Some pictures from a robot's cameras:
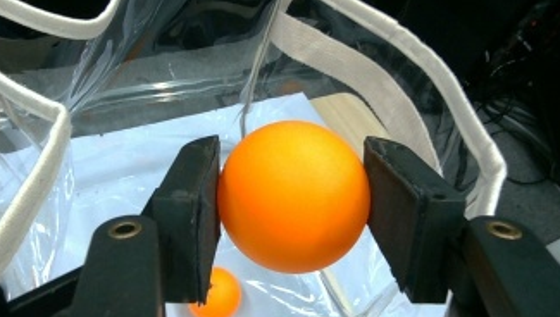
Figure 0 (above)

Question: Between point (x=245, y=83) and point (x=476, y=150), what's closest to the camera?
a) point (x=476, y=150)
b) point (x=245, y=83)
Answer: a

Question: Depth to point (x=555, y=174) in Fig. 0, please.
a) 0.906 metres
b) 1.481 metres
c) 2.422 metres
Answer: b

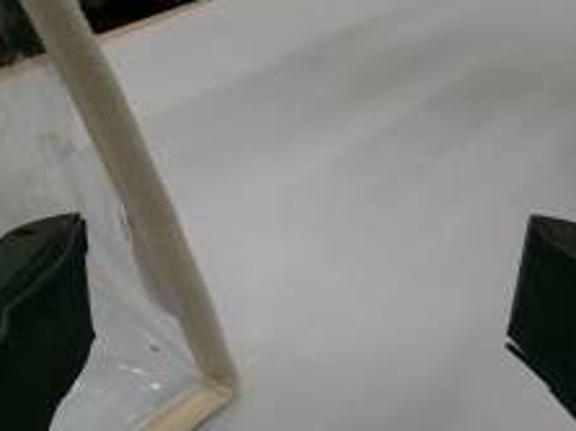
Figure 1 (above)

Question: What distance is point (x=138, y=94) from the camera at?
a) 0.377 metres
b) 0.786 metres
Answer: a

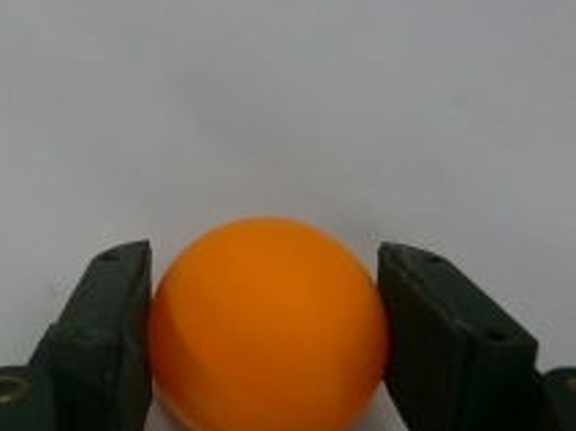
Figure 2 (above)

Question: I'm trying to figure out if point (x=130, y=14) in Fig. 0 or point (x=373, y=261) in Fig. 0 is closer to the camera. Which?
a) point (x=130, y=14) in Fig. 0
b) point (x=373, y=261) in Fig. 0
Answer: a

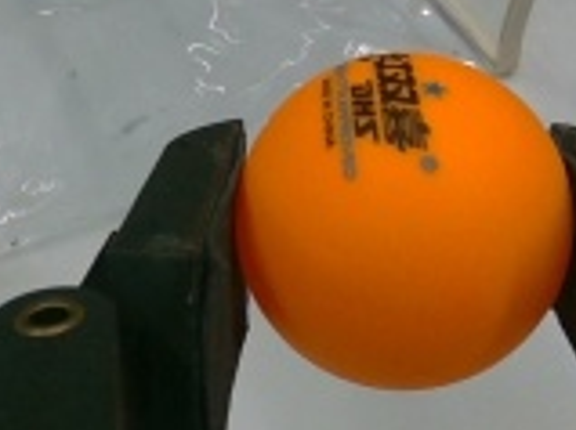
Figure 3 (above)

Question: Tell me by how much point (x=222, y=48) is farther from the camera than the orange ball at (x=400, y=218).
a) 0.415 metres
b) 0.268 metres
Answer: b

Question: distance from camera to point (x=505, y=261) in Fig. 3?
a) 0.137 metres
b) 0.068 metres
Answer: b

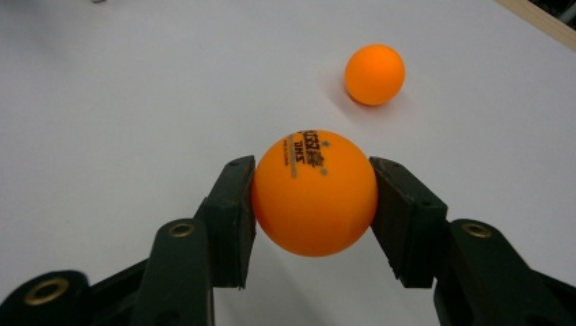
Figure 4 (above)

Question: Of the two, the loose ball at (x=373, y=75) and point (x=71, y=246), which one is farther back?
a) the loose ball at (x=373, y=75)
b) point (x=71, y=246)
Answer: a

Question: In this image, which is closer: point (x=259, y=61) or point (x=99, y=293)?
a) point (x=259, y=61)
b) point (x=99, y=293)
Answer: b

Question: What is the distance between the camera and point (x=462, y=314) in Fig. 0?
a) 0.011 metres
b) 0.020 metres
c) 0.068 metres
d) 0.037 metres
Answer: c

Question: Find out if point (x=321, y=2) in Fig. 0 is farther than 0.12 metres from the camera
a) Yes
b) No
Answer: a

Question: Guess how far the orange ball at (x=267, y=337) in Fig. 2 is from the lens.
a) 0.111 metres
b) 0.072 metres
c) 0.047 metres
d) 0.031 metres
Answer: b

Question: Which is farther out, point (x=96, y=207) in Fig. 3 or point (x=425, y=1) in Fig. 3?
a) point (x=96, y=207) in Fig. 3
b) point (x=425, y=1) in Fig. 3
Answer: b

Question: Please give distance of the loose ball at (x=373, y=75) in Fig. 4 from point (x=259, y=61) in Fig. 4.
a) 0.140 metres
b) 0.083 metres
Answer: b

